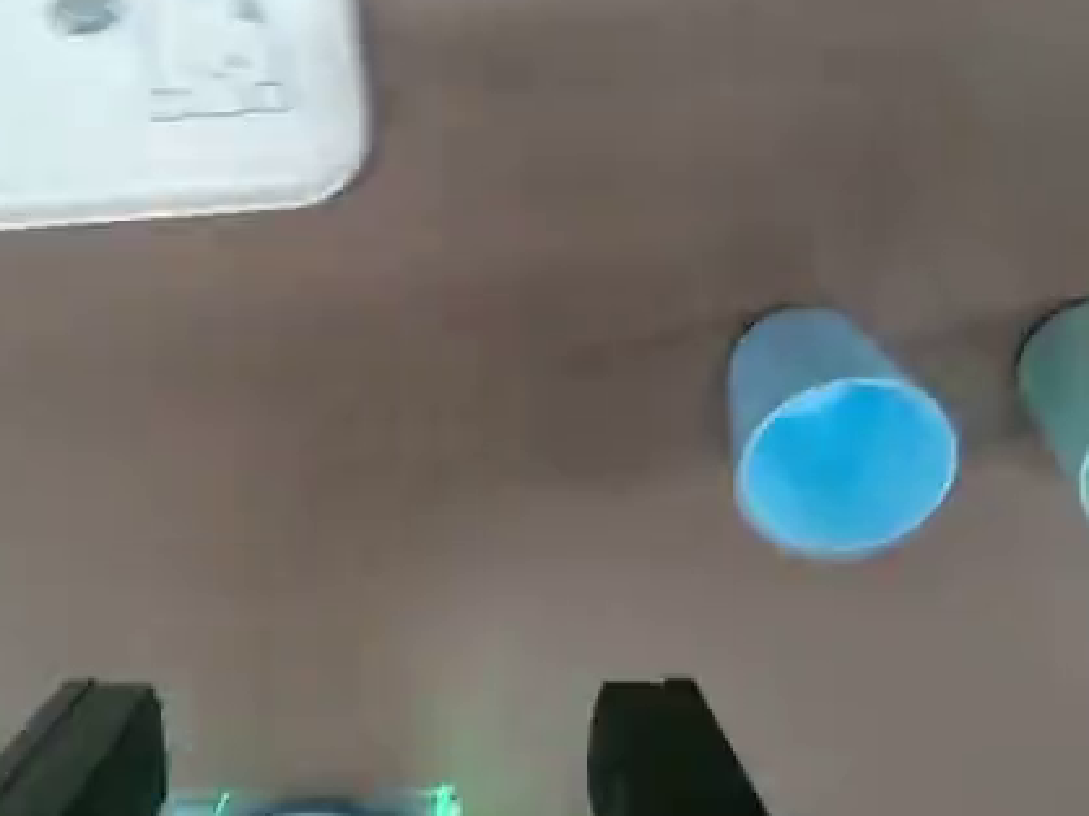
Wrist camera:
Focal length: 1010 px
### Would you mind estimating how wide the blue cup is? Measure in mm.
94 mm

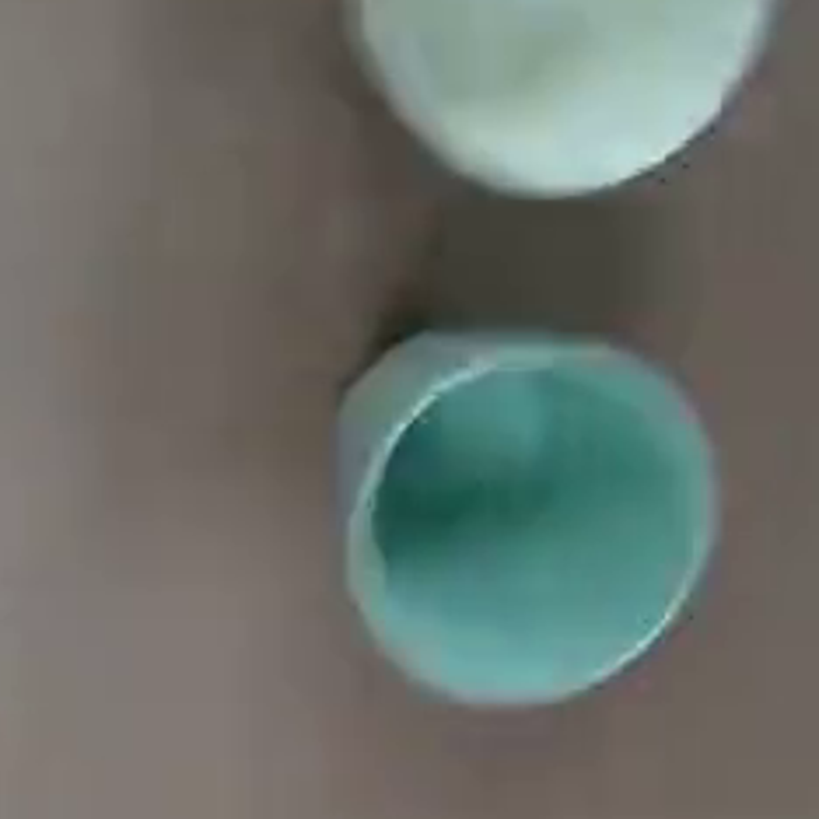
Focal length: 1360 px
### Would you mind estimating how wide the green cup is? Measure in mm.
79 mm

